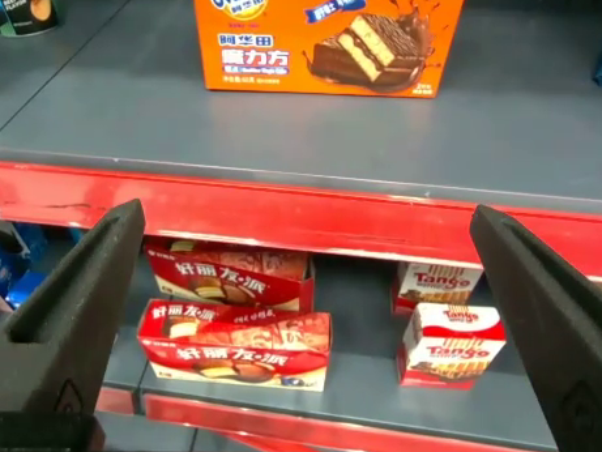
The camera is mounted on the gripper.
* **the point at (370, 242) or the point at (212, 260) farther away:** the point at (212, 260)
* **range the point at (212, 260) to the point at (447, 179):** 0.383 metres
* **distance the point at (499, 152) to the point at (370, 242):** 0.102 metres
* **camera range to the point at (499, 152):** 0.277 metres
